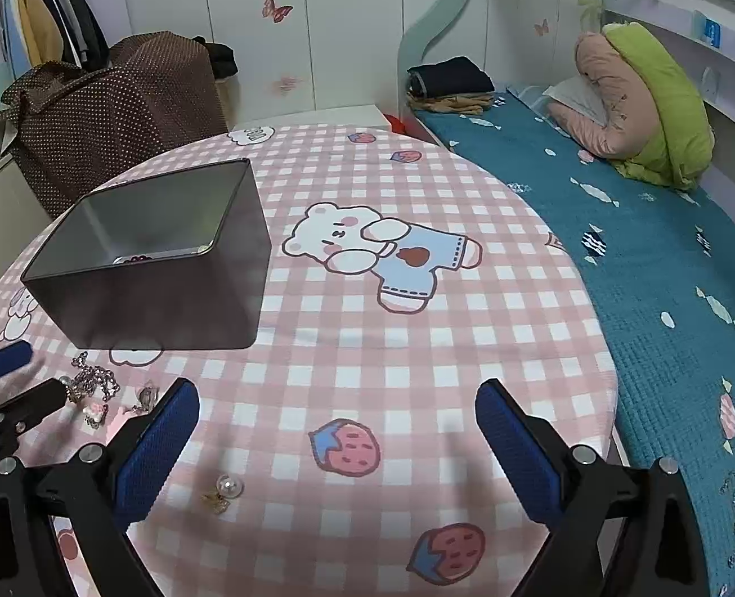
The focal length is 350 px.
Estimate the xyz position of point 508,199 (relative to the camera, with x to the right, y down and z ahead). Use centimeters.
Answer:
(12.2, -8.3, 27.3)

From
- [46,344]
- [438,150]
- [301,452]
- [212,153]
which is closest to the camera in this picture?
[301,452]

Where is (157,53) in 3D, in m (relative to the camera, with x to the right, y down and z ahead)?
(-0.544, -0.655, 0.624)

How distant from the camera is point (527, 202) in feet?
2.520

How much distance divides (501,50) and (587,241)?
3.748ft

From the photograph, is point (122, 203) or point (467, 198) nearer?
point (122, 203)

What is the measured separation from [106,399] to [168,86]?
2.840ft

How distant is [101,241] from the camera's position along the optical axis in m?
0.212

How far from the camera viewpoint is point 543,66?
4.137ft

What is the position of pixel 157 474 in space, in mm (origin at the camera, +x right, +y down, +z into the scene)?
(-54, 47, 71)

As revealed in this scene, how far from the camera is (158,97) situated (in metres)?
0.630

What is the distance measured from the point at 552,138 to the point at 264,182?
1.192 m

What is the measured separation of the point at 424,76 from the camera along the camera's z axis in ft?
3.647

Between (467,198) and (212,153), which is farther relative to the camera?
(212,153)

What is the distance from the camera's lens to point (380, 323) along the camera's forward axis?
0.191 m

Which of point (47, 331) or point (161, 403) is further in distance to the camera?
point (47, 331)

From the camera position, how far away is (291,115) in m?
1.328

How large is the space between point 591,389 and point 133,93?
0.898 m

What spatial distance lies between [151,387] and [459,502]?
16.6 centimetres

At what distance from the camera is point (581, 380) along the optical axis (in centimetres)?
15.8

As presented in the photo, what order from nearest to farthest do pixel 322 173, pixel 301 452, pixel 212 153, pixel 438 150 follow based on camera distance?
pixel 301 452 < pixel 322 173 < pixel 438 150 < pixel 212 153

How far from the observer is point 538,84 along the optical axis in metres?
1.338

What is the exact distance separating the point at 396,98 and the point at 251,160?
51.12 inches
